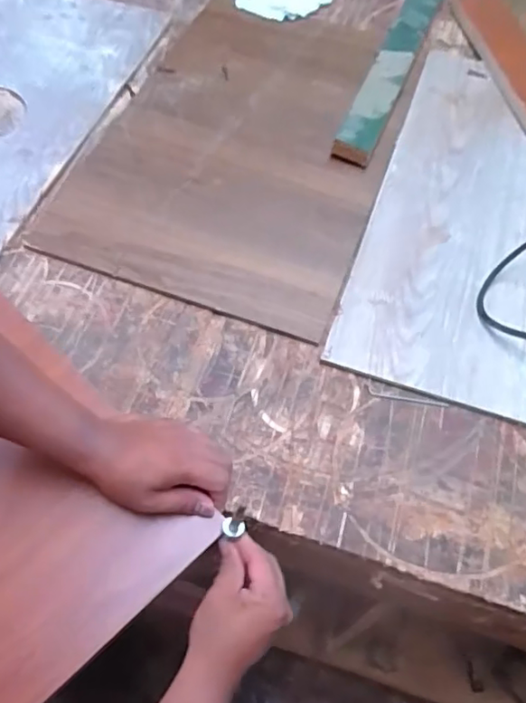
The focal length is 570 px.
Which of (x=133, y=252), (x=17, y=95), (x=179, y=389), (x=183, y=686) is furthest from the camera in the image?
(x=17, y=95)

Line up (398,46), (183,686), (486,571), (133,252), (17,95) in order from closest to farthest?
(183,686)
(486,571)
(133,252)
(17,95)
(398,46)

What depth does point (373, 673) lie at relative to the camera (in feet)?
3.262

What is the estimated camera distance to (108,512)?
49.7 cm

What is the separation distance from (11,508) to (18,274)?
28.9 cm

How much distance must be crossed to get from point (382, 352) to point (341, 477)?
0.509 ft

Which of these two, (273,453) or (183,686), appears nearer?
(183,686)

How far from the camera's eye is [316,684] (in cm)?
113.9

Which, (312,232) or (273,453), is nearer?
(273,453)

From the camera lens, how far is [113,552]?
0.472m

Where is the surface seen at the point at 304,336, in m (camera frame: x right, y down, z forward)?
(0.044, -0.012, 0.636)

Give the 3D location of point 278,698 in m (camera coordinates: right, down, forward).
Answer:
(0.034, 0.741, 1.129)

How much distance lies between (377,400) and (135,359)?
26.0 centimetres

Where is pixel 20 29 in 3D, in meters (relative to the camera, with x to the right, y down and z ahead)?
(-0.364, -0.469, 0.905)

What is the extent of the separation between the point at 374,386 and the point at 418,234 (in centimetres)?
22.3

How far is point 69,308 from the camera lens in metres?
0.638

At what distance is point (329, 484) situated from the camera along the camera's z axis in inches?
21.46

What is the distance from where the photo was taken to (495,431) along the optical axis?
59.4 centimetres

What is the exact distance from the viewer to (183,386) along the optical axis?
1.963 ft

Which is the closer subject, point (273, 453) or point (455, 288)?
point (273, 453)

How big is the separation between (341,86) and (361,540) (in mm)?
669

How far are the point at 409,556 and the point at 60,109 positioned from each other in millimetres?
723

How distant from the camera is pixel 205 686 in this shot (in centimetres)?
41.7
